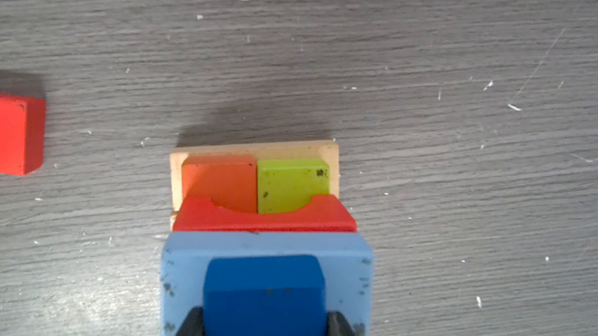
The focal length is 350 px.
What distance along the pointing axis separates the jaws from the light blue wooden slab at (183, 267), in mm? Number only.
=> 9
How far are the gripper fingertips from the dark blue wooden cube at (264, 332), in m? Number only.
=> 0.015
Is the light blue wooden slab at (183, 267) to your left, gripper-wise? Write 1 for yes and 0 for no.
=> 1
